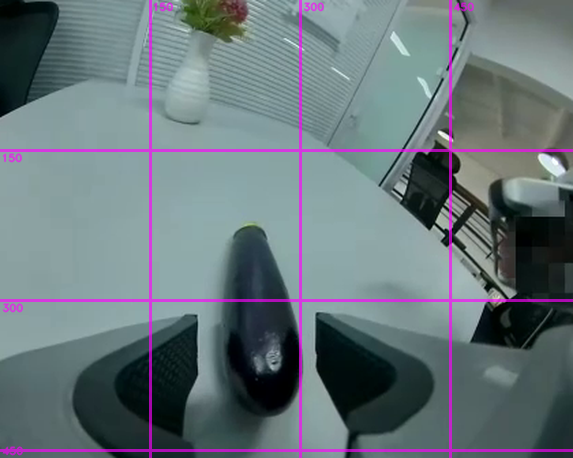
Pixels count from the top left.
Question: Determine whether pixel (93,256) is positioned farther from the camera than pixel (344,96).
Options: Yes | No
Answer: No

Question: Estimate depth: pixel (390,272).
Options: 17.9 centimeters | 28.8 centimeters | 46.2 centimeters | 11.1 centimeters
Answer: 28.8 centimeters

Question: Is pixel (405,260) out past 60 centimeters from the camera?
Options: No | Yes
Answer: No

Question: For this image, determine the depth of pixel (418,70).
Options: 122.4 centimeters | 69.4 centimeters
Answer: 122.4 centimeters

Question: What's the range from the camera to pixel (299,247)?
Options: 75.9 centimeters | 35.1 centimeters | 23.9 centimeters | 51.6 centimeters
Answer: 23.9 centimeters

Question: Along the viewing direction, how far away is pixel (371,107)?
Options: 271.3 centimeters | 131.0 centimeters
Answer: 131.0 centimeters

